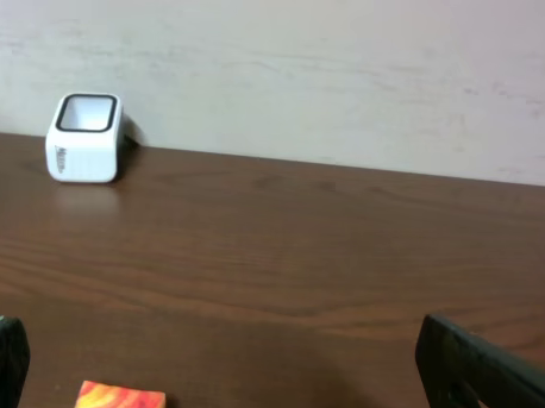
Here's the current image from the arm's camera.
(1) Please tell me whether the white barcode scanner at pixel <85, 129> or the small orange packet at pixel <111, 406> is farther from the camera. Tell me briefly.
Solution: Looks like the white barcode scanner.
(2) How wide is the white barcode scanner at pixel <85, 129>, for grasping purposes? Tell me briefly.
Solution: Looks like 8.8 cm.
(3) How far apart are the small orange packet at pixel <111, 406> and the white barcode scanner at pixel <85, 129> in real space, point to point? Tell me briefly.
Solution: 36.2 cm
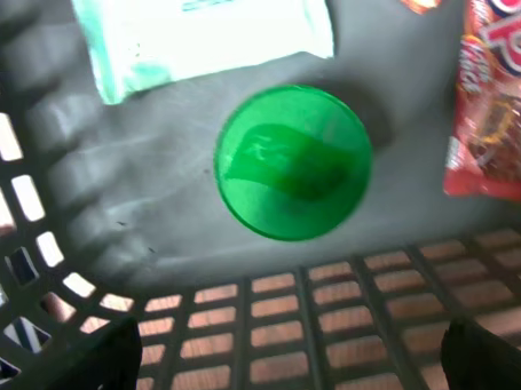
(4) Please tell me whether the green round lid at pixel <294, 150> or the red-orange snack bar at pixel <500, 39> is farther from the camera. Tell me briefly.
Solution: Looks like the red-orange snack bar.
(5) How wide is the green round lid at pixel <294, 150>, for grasping purposes? Tell me briefly.
Solution: Looks like 6.5 cm.
(6) How far apart are the red-orange snack bar at pixel <500, 39> and the green round lid at pixel <294, 150> in real space, point to point? Tell me briefly.
Solution: 15.1 cm
